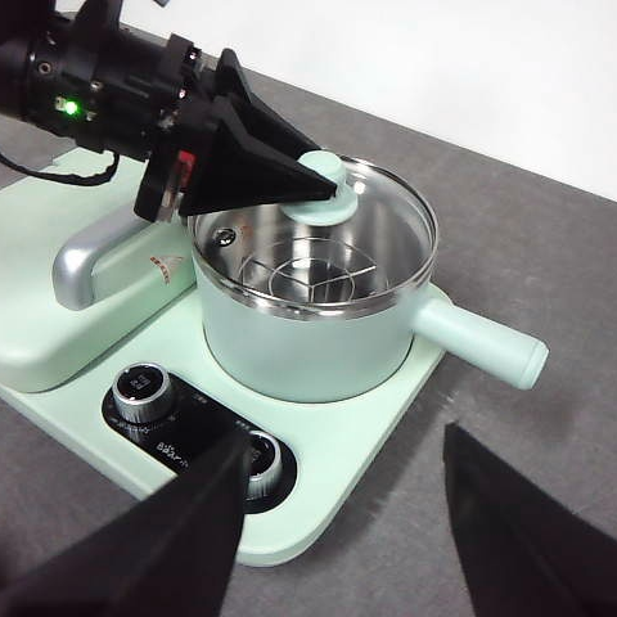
Prompt: Along the approach vector, what's the offset from the TCP to the knob at (143,386) (cm)?
Response: 20 centimeters.

Prompt: If the gripper were to line up with the knob at (143,386), would it shift left or right?
Response: Left.

